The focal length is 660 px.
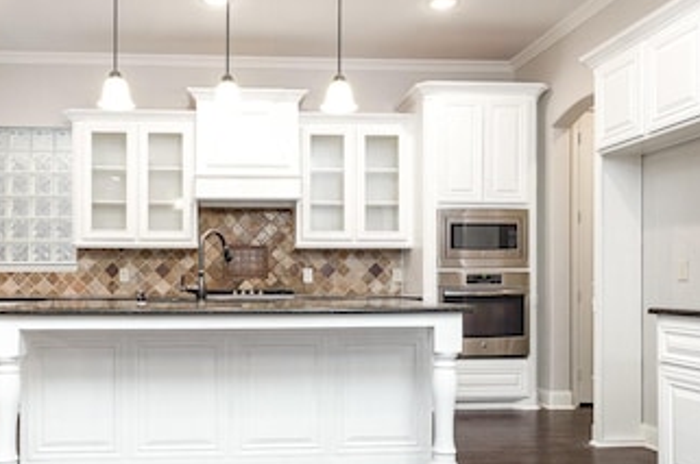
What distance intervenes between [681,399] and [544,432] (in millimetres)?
1633

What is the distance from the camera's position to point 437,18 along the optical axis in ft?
16.9

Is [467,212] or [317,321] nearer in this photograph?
[317,321]

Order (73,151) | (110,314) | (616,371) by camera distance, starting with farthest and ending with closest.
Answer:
(73,151)
(616,371)
(110,314)

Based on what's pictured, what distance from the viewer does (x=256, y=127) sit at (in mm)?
5358

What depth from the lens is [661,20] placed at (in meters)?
3.79

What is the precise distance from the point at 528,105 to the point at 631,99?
1.50m

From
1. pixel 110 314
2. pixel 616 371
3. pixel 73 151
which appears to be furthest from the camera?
pixel 73 151

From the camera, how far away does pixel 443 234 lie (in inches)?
209

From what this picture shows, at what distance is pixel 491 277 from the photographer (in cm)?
537

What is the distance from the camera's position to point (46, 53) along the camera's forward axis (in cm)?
544

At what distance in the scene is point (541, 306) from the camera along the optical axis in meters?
5.60

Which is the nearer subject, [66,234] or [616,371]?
[616,371]

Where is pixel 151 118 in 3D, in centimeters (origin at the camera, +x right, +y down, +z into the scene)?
(-162, -91, 530)

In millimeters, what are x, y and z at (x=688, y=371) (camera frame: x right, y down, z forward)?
(1434, 615, 3052)

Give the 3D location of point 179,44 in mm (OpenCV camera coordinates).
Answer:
(-1396, -1507, 5369)

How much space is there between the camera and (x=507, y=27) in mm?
5406

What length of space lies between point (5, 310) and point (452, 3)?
3642 mm

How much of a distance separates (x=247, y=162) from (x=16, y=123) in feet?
6.74

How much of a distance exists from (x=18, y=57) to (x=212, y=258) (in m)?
2.36

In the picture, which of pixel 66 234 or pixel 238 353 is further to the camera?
pixel 66 234

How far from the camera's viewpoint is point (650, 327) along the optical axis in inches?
170

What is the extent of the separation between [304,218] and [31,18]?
8.37ft
